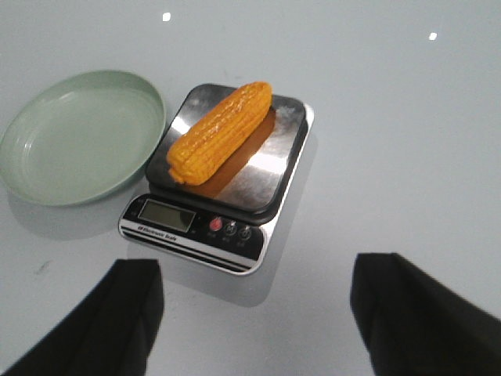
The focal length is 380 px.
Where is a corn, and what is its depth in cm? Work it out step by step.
Location: (202, 149)
Edges: (173, 178), (268, 84)
Size in pixels = sqrt((268 - 173)^2 + (178 - 84)^2) = 134 px
Real size ≈ 13.0 cm
Depth = focal length * real size / size in pixels = 380 * 13.0 / 134 = 36.9 cm
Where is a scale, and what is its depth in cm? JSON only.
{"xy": [216, 223], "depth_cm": 35.4}
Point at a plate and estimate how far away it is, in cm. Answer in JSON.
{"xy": [81, 140], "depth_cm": 45.7}
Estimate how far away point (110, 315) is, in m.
0.09
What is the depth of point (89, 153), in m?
0.44
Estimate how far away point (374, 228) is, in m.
0.36
